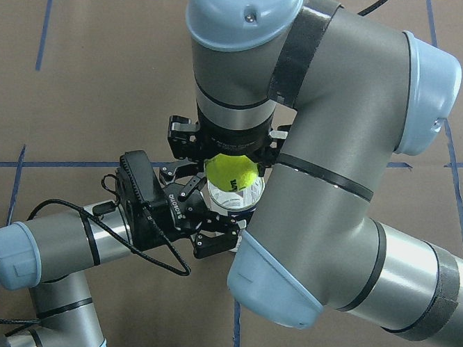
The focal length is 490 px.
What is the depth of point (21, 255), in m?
0.542
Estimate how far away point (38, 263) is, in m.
0.549
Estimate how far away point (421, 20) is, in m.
1.021
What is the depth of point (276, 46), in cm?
32.3
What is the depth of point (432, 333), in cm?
37.2
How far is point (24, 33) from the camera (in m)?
0.997
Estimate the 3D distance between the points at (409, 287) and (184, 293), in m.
0.520
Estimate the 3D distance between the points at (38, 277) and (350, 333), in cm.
48.2
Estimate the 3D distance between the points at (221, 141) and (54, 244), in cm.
23.8
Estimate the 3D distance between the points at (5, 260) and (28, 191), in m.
0.370
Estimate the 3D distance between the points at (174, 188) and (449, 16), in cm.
74.8
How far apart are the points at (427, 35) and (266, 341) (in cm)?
70.6
